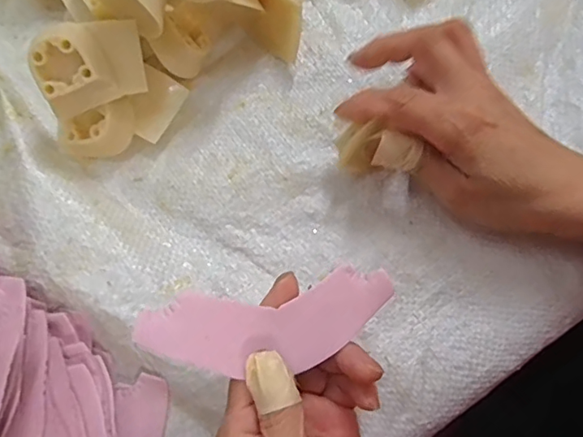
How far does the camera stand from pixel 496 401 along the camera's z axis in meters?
0.487

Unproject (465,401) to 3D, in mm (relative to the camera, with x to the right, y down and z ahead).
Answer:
(94, 99, 282)

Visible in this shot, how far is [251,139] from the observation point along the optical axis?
316 millimetres

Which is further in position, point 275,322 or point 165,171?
point 165,171

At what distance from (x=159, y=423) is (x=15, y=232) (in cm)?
13.0

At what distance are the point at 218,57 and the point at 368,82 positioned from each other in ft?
0.320

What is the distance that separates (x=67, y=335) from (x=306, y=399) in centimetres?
12.7

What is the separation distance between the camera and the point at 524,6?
33.6 cm

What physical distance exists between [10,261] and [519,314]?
28.1 cm

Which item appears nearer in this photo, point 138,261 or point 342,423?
point 342,423

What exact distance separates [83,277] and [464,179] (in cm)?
20.3

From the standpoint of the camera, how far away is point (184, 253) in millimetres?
297

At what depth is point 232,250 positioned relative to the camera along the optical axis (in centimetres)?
30.0

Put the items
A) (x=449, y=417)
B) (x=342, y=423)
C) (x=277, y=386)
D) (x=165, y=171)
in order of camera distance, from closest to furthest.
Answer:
(x=277, y=386) < (x=342, y=423) < (x=449, y=417) < (x=165, y=171)

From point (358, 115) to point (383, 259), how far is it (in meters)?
0.082

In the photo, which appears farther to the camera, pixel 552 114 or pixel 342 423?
pixel 552 114

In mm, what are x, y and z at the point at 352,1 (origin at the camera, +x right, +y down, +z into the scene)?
(41, -144, 346)

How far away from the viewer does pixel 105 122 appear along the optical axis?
292 mm

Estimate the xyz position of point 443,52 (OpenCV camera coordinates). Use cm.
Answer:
(7.9, -8.6, 27.0)

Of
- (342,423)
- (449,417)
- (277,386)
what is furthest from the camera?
(449,417)

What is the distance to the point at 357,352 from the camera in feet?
0.775

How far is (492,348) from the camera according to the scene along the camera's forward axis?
0.933 feet

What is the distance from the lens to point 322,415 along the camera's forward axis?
246 mm
